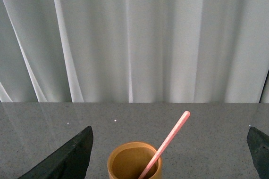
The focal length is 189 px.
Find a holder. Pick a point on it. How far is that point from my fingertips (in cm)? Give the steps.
Where the fingertips would meet: at (165, 131), depth ≈ 10.0 cm
Holder: at (134, 174), depth ≈ 33.2 cm
Forward = object depth − fingertip depth = 33.2 − 10.0 = 23.2 cm
Right of the fingertips ≈ -3.7 cm
Down from the fingertips ≈ 12.7 cm
Straight-line distance = √(forward² + right² + down²) = √(23.2² + (-3.7)² + 12.7²) = 26.7 cm
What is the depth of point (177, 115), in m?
0.601
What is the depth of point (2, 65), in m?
0.618
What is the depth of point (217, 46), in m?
0.567
